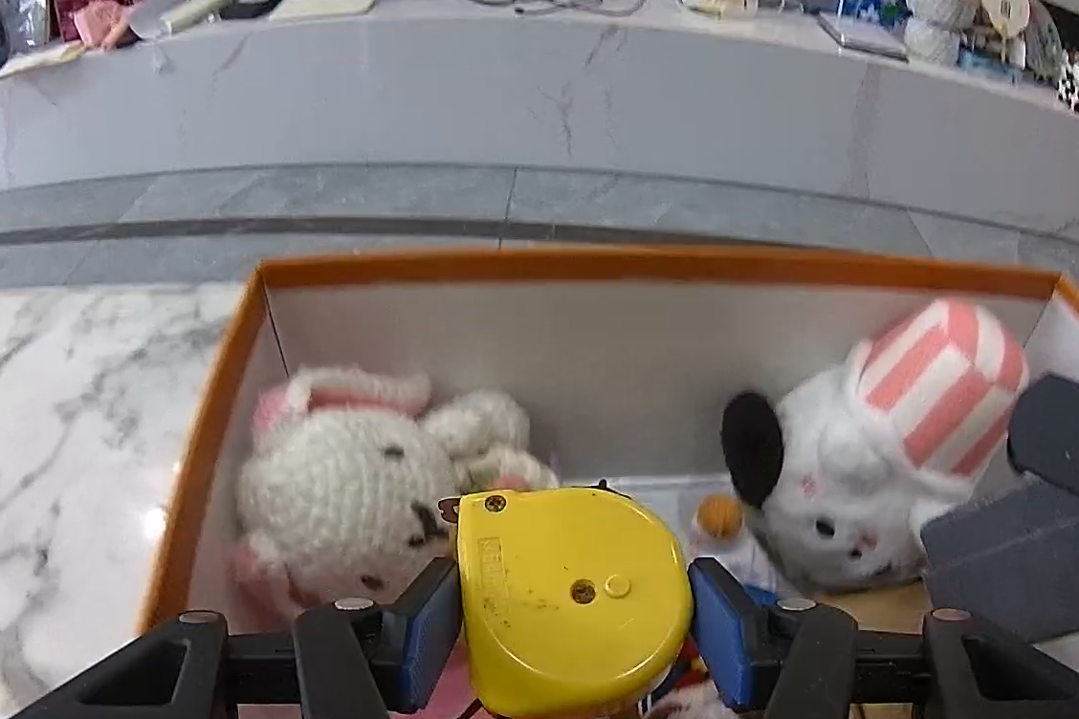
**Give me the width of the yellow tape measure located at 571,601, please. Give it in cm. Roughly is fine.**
About 4 centimetres

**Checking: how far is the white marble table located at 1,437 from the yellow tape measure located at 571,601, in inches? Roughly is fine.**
About 13 inches

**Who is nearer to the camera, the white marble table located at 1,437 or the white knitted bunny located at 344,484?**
The white knitted bunny

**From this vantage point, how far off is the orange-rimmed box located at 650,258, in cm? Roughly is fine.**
About 20 centimetres

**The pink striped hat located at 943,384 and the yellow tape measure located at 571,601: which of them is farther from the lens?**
The pink striped hat

